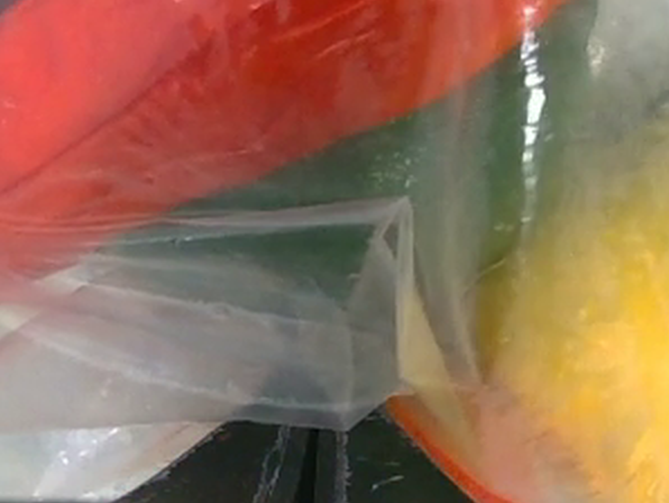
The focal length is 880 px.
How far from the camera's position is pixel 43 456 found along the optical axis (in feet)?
0.683

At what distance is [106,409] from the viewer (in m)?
0.204

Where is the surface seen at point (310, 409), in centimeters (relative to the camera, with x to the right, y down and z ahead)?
(-0.3, 2.0, 10.9)

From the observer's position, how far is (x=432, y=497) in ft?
0.271

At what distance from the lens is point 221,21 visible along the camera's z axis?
5.42 inches

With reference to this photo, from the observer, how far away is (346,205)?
17.3cm

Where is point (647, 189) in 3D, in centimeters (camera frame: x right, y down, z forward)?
(6.6, -1.3, 18.4)

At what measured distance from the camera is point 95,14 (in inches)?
5.66

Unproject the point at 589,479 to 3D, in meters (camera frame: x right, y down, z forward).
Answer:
(0.052, 0.046, 0.176)

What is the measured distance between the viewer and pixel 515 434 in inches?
6.83

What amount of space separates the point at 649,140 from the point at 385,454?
4.80 inches

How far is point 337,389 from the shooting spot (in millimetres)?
119

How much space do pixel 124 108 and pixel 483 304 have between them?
7.9cm

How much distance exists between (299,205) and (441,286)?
0.033 meters

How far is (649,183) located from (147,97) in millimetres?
106

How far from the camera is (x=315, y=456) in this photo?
0.095m
